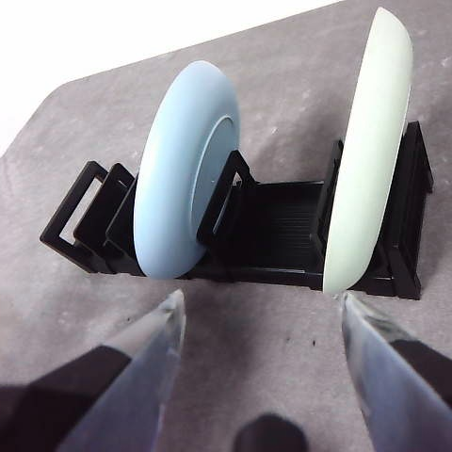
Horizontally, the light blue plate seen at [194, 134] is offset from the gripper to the left.
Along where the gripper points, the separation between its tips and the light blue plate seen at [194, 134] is 200mm.
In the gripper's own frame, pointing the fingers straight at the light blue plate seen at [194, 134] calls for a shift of 50mm to the left and 22mm up.
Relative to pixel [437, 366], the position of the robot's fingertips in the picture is higher.
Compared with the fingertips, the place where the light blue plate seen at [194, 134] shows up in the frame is higher.
